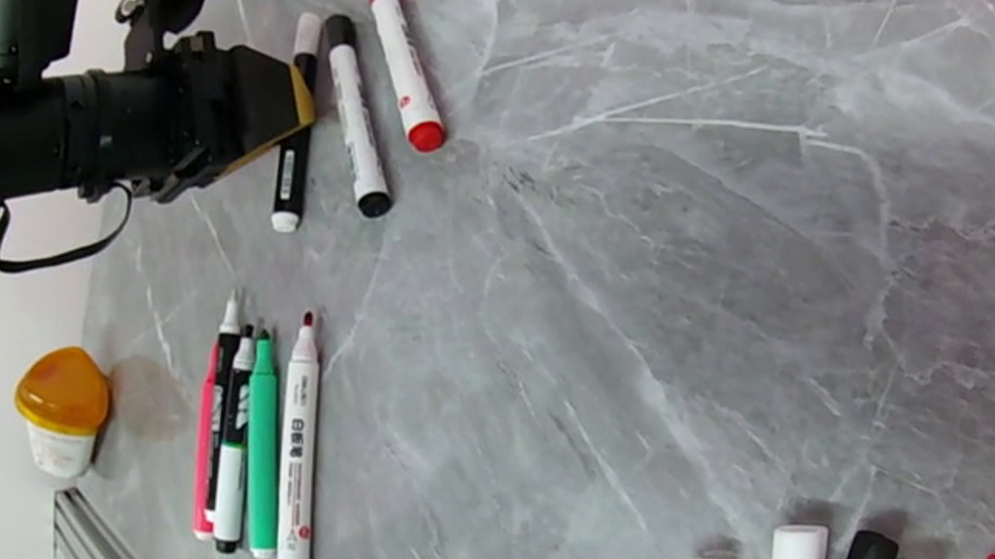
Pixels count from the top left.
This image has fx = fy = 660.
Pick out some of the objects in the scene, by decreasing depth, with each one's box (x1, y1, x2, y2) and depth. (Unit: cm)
- orange white plastic container: [15, 347, 110, 480]; 50.2 cm
- pink marker: [192, 347, 218, 540]; 37.1 cm
- white marker cap: [271, 211, 300, 234]; 34.5 cm
- black marker cap: [323, 14, 356, 48]; 33.1 cm
- green marker: [246, 330, 279, 559]; 33.0 cm
- black marker cap: [357, 192, 393, 218]; 29.4 cm
- white black marker: [325, 15, 392, 218]; 29.2 cm

